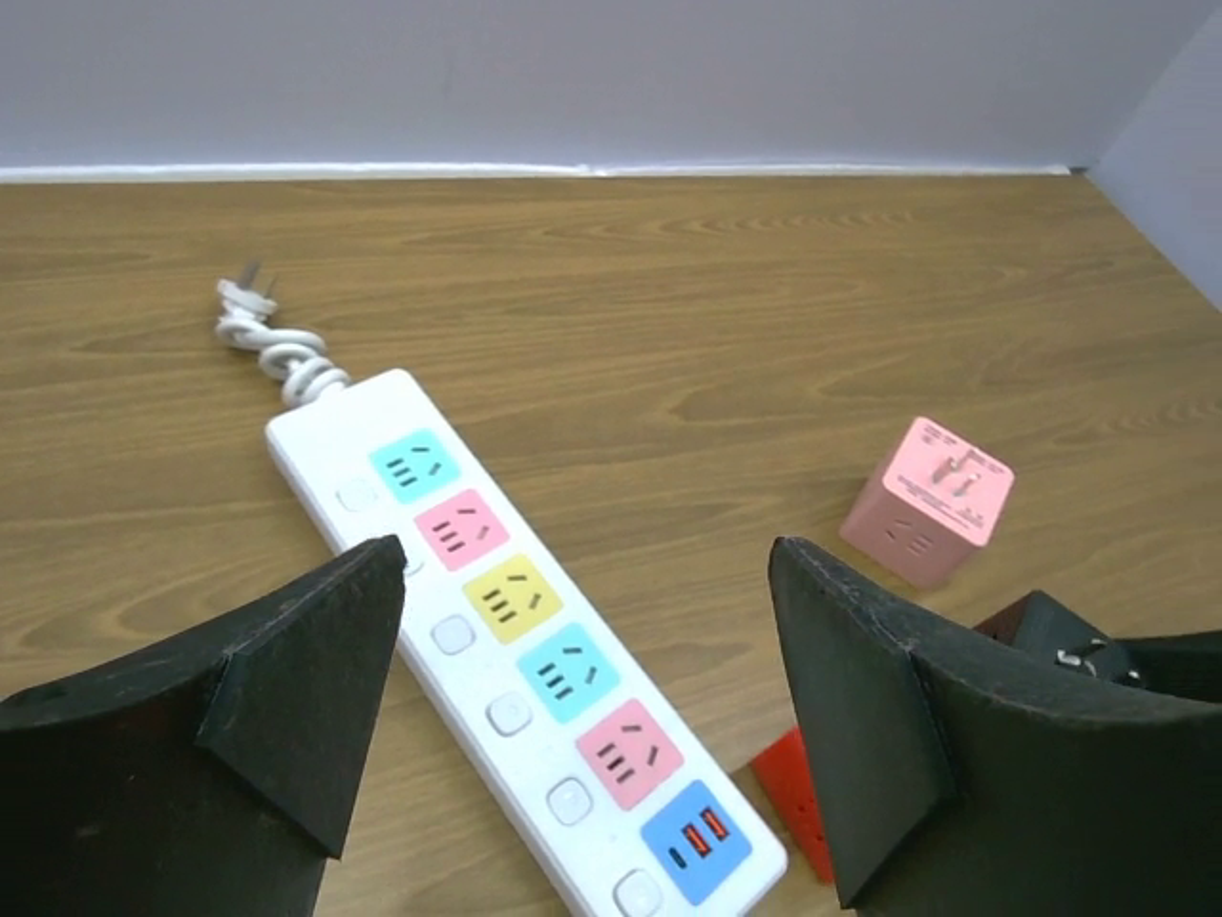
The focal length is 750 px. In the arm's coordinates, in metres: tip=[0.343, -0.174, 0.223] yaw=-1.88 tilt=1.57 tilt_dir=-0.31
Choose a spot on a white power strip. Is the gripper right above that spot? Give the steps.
White power strip: at (518, 633)
Spot straight below the gripper: (512, 797)
Gap right in the image: about -0.003 m
Gap up in the image: about 0.067 m
Image right, in the arm's axes = (cos(yaw), sin(yaw)) = (cos(-1.88), sin(-1.88)) = (-0.304, -0.953)
Image up, in the arm's axes = (-sin(yaw), cos(yaw)) = (0.953, -0.304)
Move = gap right * image right + gap up * image up = -0.003 * (-0.304, -0.953) + 0.067 * (0.953, -0.304) = (0.065, -0.018) m
Target = tip + move = (0.343, -0.174) + (0.065, -0.018) = (0.408, -0.192) m
Length of the move = sqrt(0.065^2 + (-0.018)^2) = 0.067 m
Lined up (within 0.02 m)? 0.067 >= 0.02, so no
